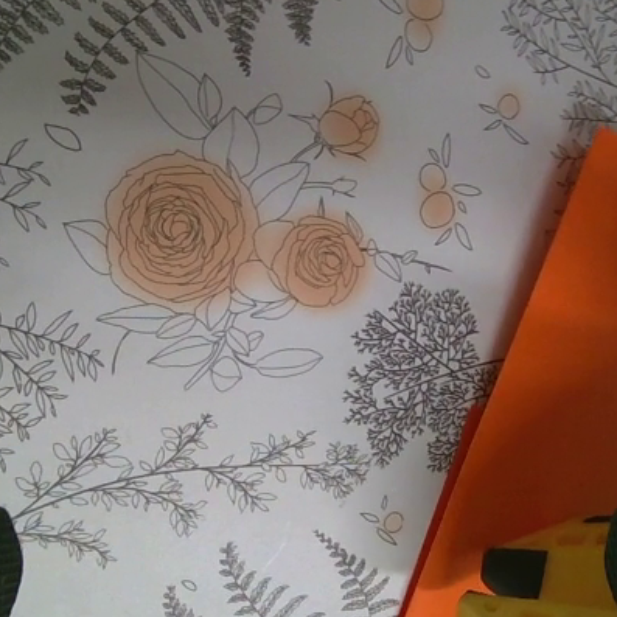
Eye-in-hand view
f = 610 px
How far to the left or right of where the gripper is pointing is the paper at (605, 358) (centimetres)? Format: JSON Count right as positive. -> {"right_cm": 10.9}
